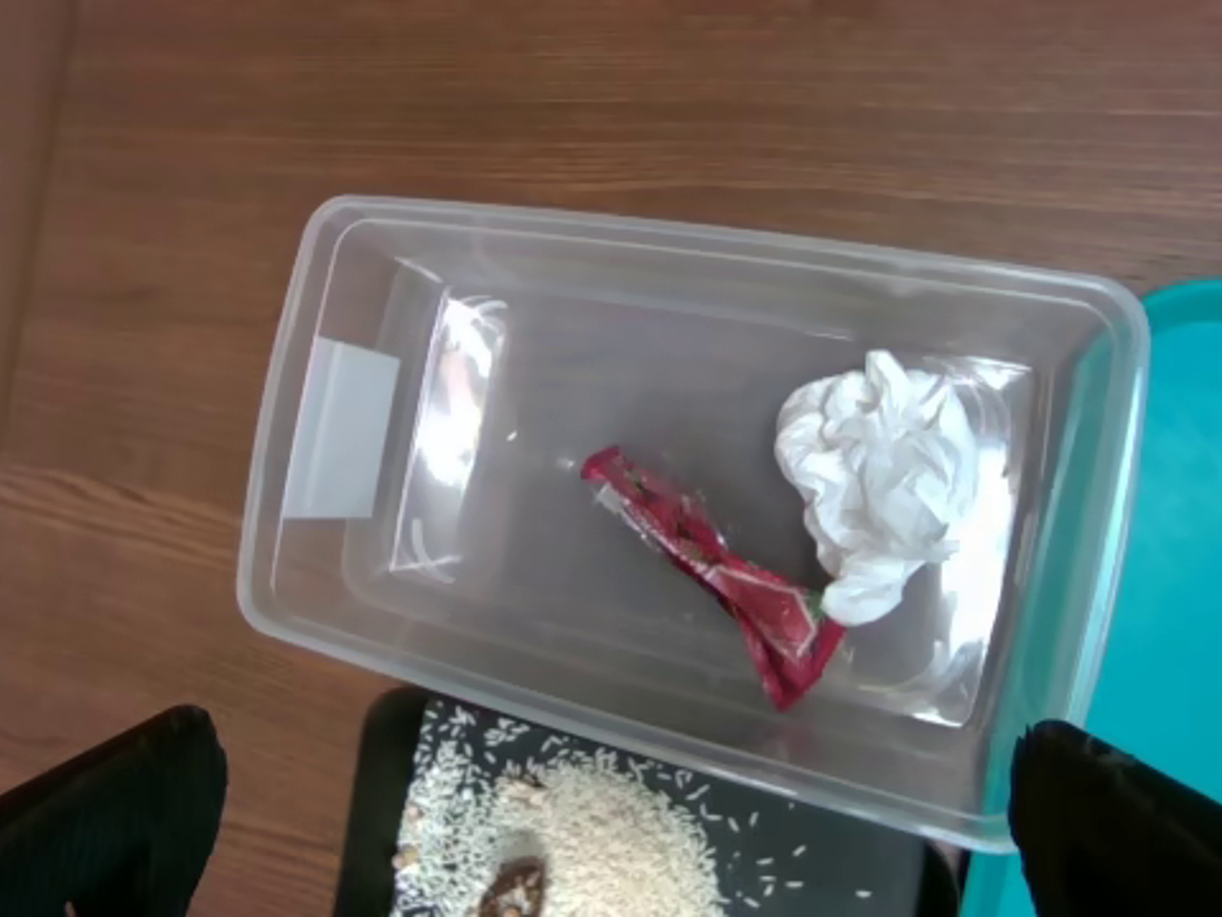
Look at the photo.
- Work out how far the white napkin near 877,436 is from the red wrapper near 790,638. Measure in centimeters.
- 9.5 centimeters.
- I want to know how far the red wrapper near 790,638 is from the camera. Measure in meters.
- 0.354 meters.
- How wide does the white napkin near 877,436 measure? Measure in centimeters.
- 6.9 centimeters.
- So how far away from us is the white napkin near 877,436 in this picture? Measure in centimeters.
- 32.2 centimeters.
